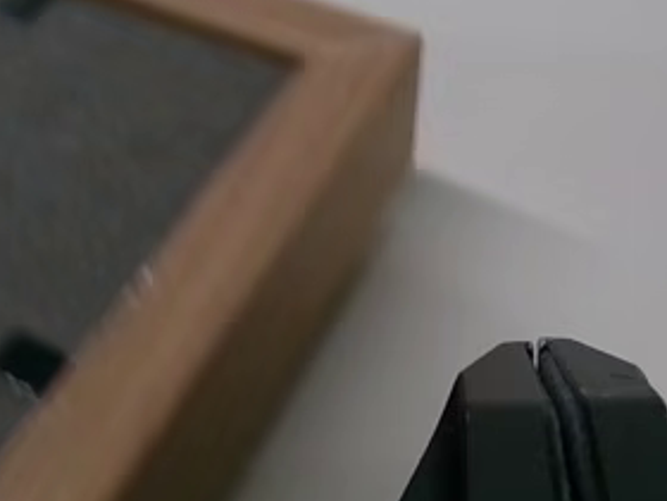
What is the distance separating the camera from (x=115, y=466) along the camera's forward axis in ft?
0.275

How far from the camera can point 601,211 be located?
128mm

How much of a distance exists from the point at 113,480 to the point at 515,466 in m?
0.036

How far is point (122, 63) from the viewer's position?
0.114 meters

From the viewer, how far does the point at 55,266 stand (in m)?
0.103

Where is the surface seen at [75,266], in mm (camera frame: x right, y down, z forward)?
(-27, 2, 102)

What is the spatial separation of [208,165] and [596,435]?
0.053 meters

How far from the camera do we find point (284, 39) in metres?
0.114

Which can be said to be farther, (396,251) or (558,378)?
(396,251)

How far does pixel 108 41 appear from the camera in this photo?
0.115 meters

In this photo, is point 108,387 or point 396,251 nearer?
point 108,387

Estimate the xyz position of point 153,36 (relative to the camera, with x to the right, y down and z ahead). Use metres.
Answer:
(-0.021, -0.025, 0.115)

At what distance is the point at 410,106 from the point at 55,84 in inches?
1.69

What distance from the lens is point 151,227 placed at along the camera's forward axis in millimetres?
103

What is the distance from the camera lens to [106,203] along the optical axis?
4.23 inches

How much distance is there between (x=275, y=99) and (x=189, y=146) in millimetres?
11

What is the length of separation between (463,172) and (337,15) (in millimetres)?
28

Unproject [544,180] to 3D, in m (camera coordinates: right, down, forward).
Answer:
(0.030, -0.010, 0.131)

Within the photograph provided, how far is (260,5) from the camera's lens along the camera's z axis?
4.71 inches
